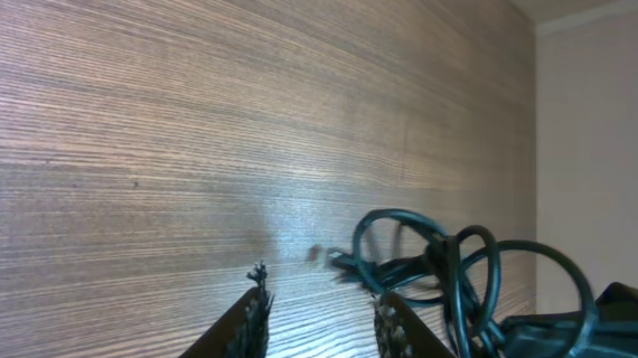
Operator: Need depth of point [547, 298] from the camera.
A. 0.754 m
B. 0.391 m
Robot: A. 0.754 m
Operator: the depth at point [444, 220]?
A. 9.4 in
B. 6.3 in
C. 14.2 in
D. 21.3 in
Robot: D. 21.3 in
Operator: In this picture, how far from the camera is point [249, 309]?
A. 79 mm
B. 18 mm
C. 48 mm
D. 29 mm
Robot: A. 79 mm
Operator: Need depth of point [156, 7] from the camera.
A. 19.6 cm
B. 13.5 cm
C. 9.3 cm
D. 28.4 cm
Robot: D. 28.4 cm
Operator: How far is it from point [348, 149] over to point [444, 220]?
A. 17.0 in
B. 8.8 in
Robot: B. 8.8 in
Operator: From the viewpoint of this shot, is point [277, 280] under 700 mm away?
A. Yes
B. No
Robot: A. Yes
